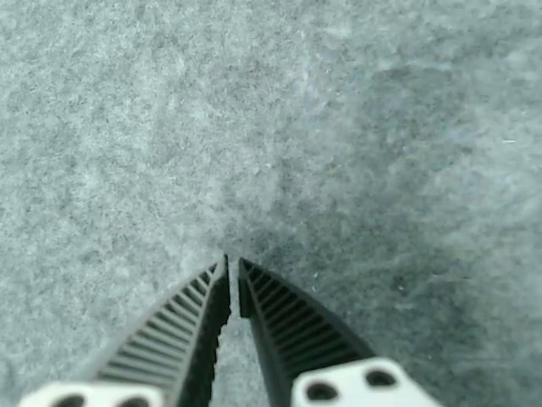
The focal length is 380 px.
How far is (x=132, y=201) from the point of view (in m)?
0.168

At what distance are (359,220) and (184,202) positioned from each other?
7.2 centimetres

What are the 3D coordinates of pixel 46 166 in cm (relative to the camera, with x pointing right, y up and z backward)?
(-10.6, 1.8, -18.1)

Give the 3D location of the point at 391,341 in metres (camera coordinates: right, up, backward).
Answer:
(0.042, -0.047, -0.131)

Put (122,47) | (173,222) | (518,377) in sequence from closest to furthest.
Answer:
(518,377)
(173,222)
(122,47)

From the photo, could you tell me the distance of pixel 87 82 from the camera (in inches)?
7.38

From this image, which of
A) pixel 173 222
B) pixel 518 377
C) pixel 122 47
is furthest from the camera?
pixel 122 47

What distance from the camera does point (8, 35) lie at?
0.207 metres

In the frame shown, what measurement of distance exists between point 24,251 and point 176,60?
0.366 feet

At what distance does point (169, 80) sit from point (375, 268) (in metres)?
0.122

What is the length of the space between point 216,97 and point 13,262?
0.119 meters

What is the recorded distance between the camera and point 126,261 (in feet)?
0.531

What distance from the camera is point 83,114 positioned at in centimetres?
18.4

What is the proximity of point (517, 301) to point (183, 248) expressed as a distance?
0.122 meters

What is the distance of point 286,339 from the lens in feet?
0.293

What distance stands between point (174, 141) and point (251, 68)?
4.6 cm

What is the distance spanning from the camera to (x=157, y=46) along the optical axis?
18.3 cm

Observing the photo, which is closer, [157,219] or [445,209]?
[445,209]

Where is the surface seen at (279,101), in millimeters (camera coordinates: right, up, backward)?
(4, 43, -160)

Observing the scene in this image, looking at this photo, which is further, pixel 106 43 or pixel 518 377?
pixel 106 43

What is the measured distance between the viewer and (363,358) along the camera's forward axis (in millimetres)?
80

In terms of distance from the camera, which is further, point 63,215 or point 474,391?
point 63,215

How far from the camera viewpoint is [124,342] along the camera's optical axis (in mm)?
88
